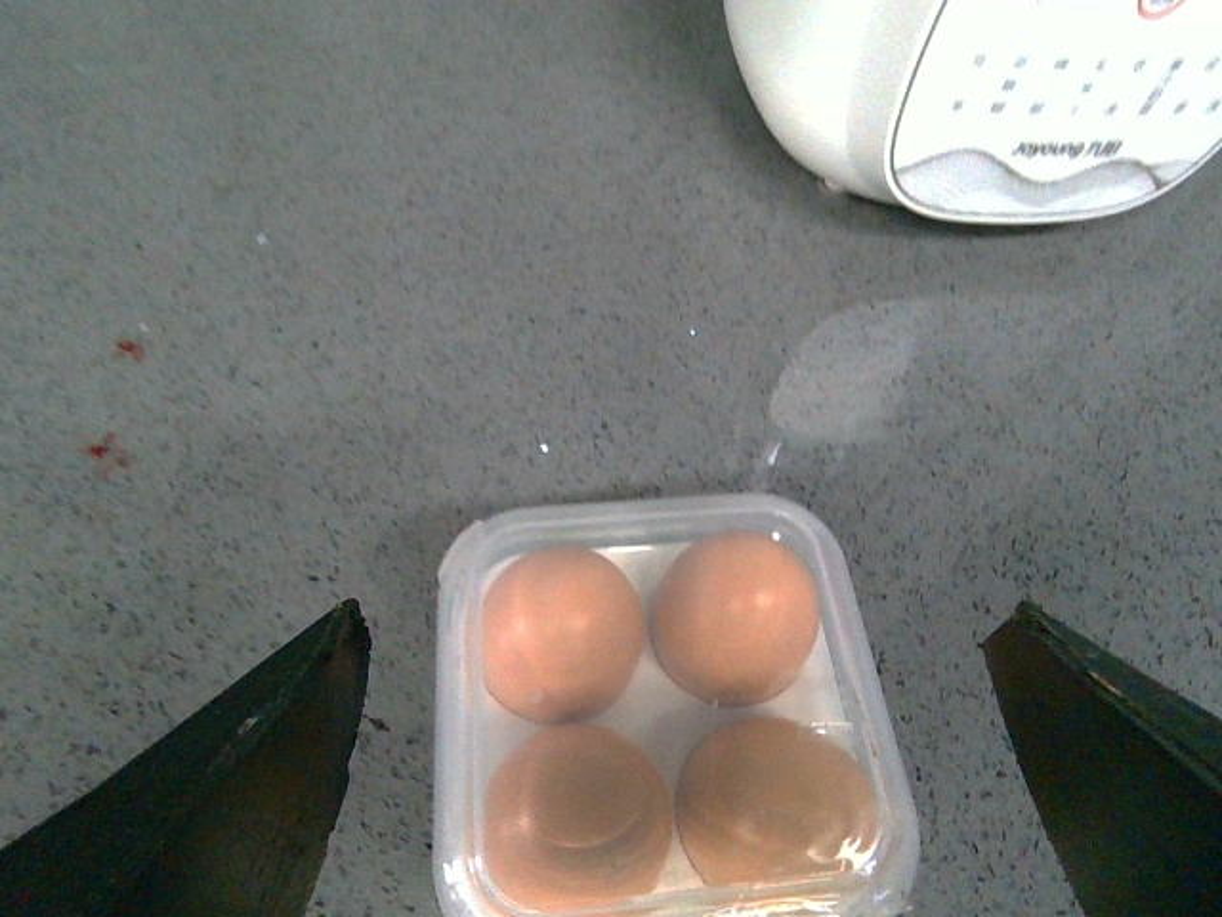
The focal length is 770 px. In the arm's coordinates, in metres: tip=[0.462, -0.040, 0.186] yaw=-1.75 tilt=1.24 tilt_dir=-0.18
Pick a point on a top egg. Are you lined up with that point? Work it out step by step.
Top egg: at (736, 610)
Going straight down, the gripper lands at: (643, 796)
Error right in the picture ≈ 0.021 m
Error up in the picture ≈ 0.039 m
Picture right, in the arm's axes = (cos(yaw), sin(yaw)) = (cos(-1.75), sin(-1.75)) = (-0.178, -0.984)
Picture up, in the arm's axes = (-sin(yaw), cos(yaw)) = (0.984, -0.178)
Move = error right × picture right + error up × picture up = 0.021 × (-0.178, -0.984) + 0.039 × (0.984, -0.178) = (0.035, -0.028) m
Goal = tip + move = (0.462, -0.040) + (0.035, -0.028) = (0.497, -0.068) m
Distance to move = √(0.035² + (-0.028)²) = 0.045 m
Lined up (within 0.02 m)? 0.045 ≥ 0.02, so no
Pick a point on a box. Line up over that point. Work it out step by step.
Box: at (833, 698)
Going straight down, the gripper lands at: (643, 796)
Error right in the picture ≈ 0.043 m
Error up in the picture ≈ 0.024 m
Picture right, in the arm's axes = (cos(yaw), sin(yaw)) = (cos(-1.75), sin(-1.75)) = (-0.178, -0.984)
Picture up, in the arm's axes = (-sin(yaw), cos(yaw)) = (0.984, -0.178)
Move = error right × picture right + error up × picture up = 0.043 × (-0.178, -0.984) + 0.024 × (0.984, -0.178) = (0.016, -0.047) m
Goal = tip + move = (0.462, -0.040) + (0.016, -0.047) = (0.478, -0.087) m
Distance to move = √(0.016² + (-0.047)²) = 0.050 m
Already lined up (within 0.02 m)? 0.050 ≥ 0.02, so no
